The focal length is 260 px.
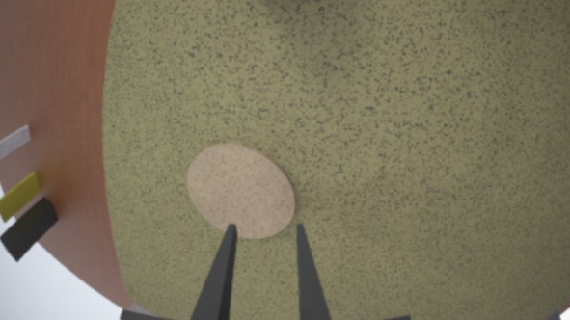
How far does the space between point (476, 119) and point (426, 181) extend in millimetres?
59

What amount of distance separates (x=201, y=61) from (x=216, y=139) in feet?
0.190

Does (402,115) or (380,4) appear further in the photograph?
(402,115)

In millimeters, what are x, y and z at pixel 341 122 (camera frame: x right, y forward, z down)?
(36, 162, -24)

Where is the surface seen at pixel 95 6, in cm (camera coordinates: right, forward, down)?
(-106.5, 100.0, -87.4)

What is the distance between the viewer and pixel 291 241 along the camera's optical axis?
22.2cm

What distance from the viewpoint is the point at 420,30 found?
0.124 m

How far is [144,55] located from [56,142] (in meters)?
2.329

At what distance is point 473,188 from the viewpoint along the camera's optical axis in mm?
163

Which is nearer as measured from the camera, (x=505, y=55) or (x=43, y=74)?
(x=505, y=55)

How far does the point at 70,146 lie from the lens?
156.5 centimetres

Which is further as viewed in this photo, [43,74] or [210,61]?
[43,74]

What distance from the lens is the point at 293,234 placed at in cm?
21.7

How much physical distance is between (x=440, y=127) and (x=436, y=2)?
0.080 meters

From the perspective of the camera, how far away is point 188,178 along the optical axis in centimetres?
20.4

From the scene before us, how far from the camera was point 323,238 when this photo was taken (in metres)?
0.213

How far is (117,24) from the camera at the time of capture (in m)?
0.153

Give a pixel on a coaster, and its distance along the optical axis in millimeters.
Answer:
[241,190], 199 millimeters
